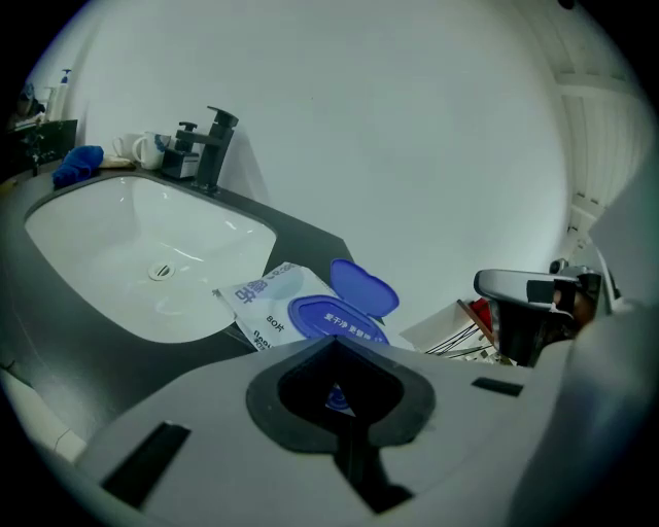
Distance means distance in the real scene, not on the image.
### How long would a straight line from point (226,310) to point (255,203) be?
Around 33.4 cm

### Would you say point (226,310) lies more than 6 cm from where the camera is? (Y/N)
Y

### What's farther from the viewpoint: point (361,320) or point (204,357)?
Point (361,320)

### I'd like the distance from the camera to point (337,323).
Around 14.3 cm

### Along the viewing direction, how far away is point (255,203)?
Around 36.8 cm

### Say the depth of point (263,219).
Around 31.8 cm

